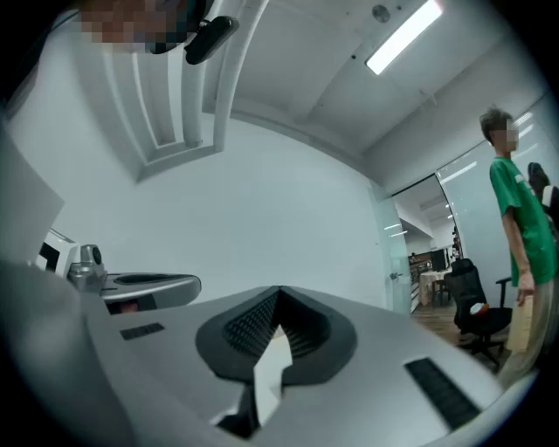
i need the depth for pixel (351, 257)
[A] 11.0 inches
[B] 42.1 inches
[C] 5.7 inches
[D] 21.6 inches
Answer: [B]
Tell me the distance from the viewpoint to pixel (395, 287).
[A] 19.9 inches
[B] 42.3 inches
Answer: [B]
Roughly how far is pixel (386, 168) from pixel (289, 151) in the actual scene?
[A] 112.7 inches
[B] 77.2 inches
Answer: [B]
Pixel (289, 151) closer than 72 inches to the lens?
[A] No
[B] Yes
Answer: [B]
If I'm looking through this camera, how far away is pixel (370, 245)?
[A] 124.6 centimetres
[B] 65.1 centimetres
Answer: [A]
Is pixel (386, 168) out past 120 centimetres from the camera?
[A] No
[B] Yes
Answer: [B]
